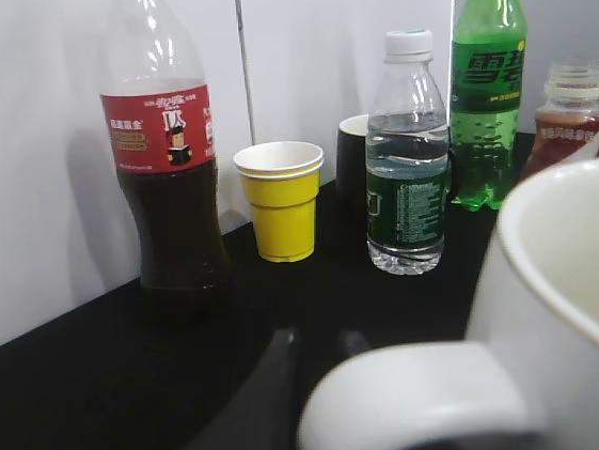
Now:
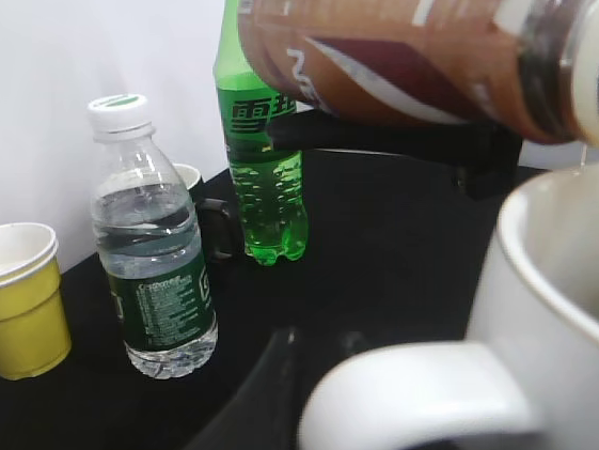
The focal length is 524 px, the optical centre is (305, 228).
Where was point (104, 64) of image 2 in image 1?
[342, 30]
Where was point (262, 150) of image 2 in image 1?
[489, 99]
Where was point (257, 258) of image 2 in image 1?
[464, 204]
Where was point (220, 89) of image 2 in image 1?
[457, 43]
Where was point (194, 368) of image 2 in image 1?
[424, 271]
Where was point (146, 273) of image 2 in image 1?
[407, 176]
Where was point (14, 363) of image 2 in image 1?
[277, 248]
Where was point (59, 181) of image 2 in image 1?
[299, 123]
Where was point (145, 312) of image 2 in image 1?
[400, 210]
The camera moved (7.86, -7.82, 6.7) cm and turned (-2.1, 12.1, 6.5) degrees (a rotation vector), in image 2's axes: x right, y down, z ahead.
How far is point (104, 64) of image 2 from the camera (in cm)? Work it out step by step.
Match in image 1: (342, 30)
Lens distortion: small
With the camera's turn undone = (342, 30) rotated by (2.1, -12.1, -6.5) degrees = (206, 9)
Parallax in x = 206 − 104 = 102 px
Pixels from centre = 206 − 305 = -99 px
Depth = (focal length × move right − pixels from centre × move ahead) / parallax = (524 × 7.86 − (-99) × 6.7) / 102 = (4118.64 − (-663.3)) / 102 = 4781.94 / 102 = 46.9 cm
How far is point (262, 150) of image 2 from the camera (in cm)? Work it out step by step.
Match in image 1: (489, 99)
Lens distortion: small
With the camera's turn undone = (489, 99) rotated by (2.1, -12.1, -6.5) degrees = (357, 72)
Parallax in x = 357 − 262 = 95 px
Pixels from centre = 357 − 305 = 52 px
Depth = (focal length × move right − pixels from centre × move ahead) / parallax = (524 × 7.86 − 52 × 6.7) / 95 = (4118.64 − 348.4) / 95 = 3770.24 / 95 = 39.7 cm
